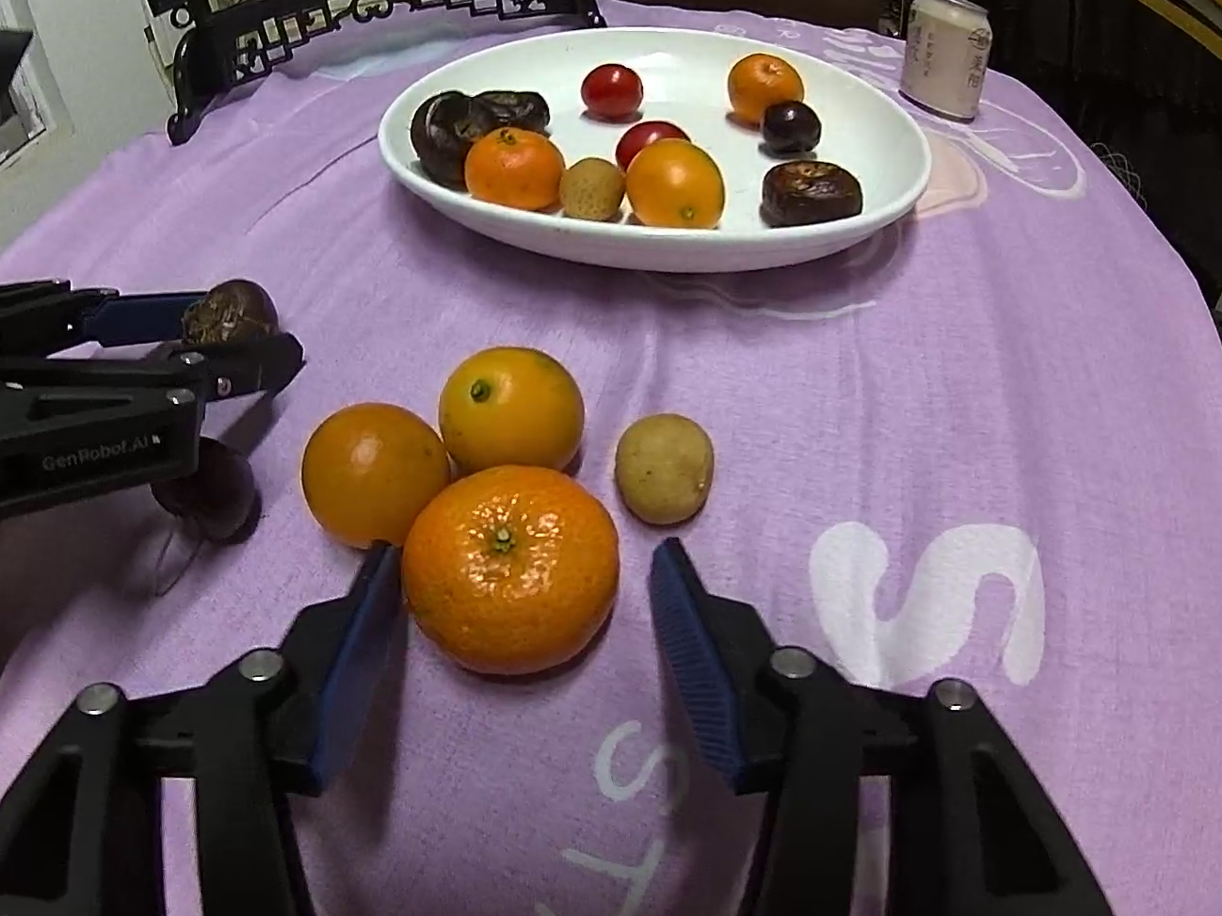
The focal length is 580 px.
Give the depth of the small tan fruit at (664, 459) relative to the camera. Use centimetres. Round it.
13 centimetres, roughly.

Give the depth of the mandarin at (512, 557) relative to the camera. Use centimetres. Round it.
10 centimetres, roughly.

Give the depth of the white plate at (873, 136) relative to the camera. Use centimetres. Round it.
23 centimetres, roughly.

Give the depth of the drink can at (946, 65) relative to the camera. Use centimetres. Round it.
27 centimetres, roughly.

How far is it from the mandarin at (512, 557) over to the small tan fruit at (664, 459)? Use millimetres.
About 44 millimetres apart.

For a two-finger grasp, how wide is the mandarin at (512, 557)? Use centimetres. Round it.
Around 4 centimetres across.

